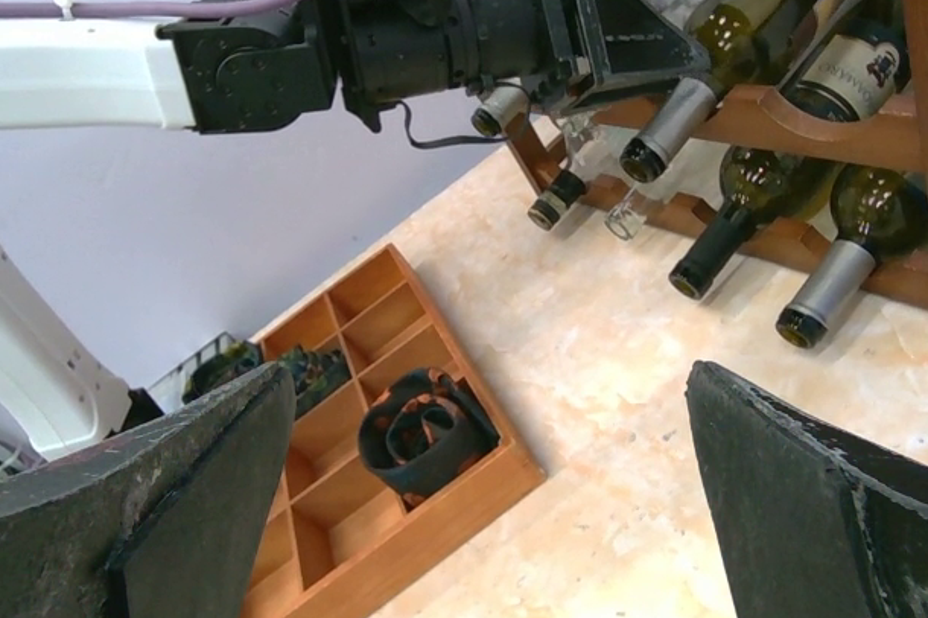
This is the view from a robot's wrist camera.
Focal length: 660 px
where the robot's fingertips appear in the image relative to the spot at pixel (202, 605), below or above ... above
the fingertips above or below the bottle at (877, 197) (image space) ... below
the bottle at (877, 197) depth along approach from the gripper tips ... 227 mm
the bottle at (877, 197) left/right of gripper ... right
